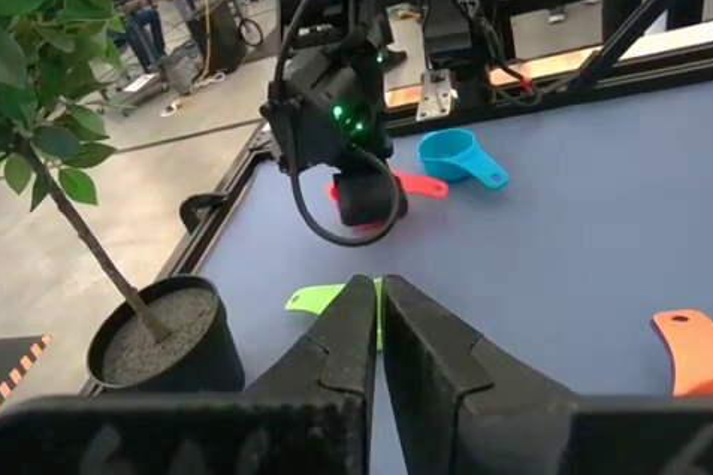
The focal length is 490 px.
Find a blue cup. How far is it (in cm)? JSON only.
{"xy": [453, 159], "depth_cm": 58.9}
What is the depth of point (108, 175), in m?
4.201
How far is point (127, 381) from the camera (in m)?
0.380
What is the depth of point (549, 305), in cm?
42.9
